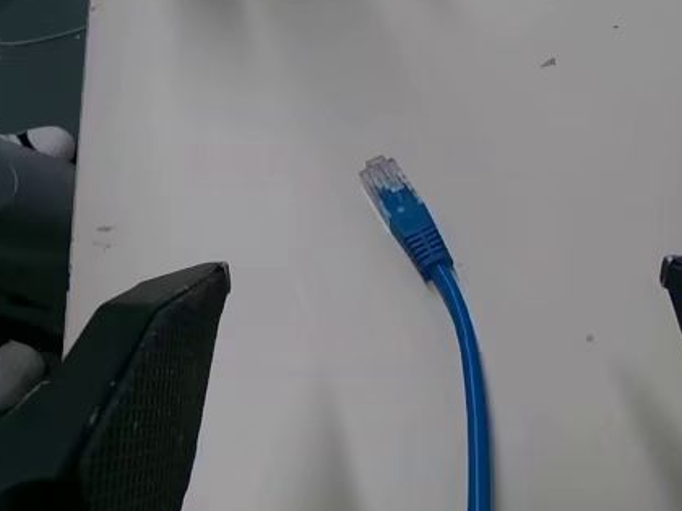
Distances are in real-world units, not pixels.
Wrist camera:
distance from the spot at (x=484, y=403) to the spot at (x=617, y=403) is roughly 3.3cm
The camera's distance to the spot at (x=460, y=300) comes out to 17.0cm.
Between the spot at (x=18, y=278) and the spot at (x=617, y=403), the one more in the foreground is the spot at (x=617, y=403).
